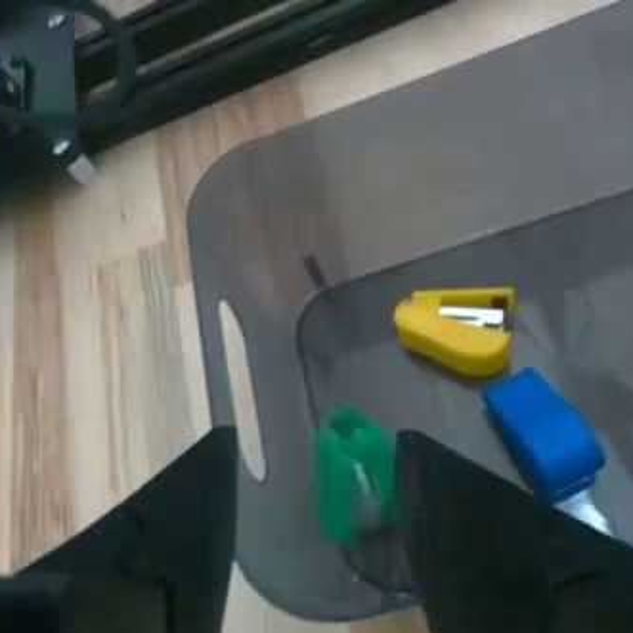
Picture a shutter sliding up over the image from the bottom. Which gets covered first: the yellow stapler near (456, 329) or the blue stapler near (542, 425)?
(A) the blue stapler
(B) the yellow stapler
A
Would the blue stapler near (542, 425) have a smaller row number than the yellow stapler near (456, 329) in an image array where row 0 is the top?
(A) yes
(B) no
B
